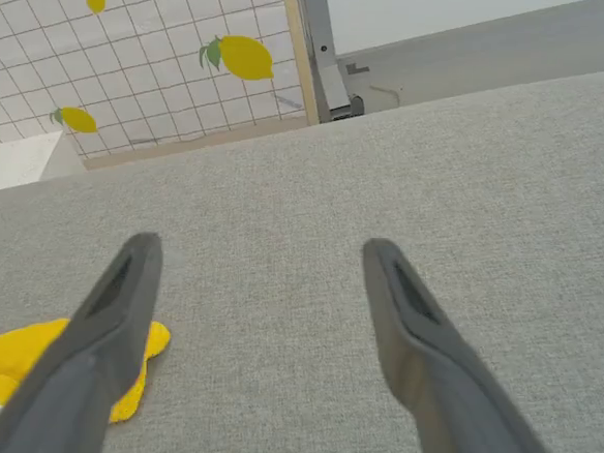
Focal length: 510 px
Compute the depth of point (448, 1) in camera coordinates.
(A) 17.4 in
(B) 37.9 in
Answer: B
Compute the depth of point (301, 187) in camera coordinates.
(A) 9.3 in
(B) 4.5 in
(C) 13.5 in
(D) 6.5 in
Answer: C
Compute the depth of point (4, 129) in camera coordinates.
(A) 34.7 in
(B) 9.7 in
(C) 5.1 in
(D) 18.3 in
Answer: A
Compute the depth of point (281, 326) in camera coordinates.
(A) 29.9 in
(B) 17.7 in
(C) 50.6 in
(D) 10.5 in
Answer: D
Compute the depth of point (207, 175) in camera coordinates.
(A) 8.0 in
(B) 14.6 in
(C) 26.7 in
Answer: B
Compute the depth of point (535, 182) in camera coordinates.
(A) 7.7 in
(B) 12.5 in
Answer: B
